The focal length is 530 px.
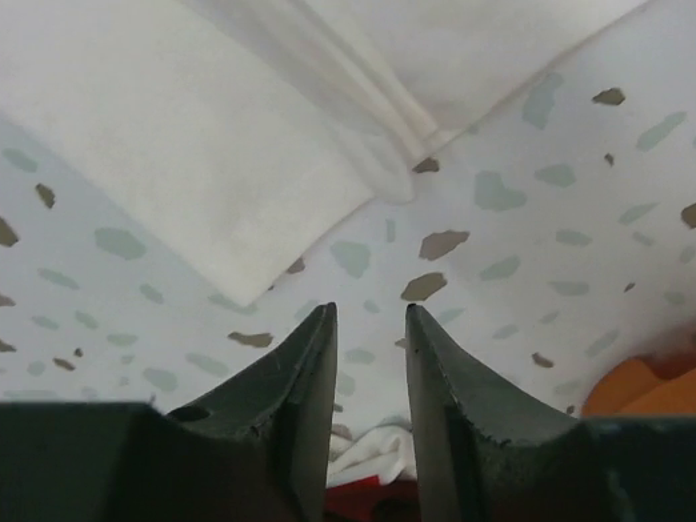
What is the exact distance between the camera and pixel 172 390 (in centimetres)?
26.5

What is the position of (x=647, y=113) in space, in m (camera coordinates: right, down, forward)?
(0.101, -0.049, 0.169)

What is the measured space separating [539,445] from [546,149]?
158 mm

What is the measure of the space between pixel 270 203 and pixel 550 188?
103mm

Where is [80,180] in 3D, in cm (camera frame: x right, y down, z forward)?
(-9.6, -2.9, 19.2)

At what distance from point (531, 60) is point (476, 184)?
0.046m

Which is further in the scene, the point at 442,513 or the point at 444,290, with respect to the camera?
the point at 444,290

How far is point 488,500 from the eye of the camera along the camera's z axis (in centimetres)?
5.5

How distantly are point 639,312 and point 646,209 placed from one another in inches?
2.21

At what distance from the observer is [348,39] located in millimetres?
158

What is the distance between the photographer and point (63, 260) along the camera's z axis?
215 mm

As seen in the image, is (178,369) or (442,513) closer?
(442,513)

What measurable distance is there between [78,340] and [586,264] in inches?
8.85

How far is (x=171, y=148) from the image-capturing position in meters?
0.183

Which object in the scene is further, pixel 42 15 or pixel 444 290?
pixel 444 290

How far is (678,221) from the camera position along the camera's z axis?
0.640 feet

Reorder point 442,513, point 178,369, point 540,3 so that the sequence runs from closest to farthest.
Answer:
point 442,513
point 540,3
point 178,369

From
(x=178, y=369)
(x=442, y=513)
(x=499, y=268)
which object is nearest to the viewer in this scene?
(x=442, y=513)

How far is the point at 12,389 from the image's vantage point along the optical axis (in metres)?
0.266

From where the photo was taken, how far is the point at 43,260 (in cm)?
21.5

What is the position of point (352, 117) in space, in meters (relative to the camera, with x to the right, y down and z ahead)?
(0.002, -0.048, 0.174)

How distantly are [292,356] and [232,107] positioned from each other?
0.103 m

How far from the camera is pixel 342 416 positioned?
27.4 cm
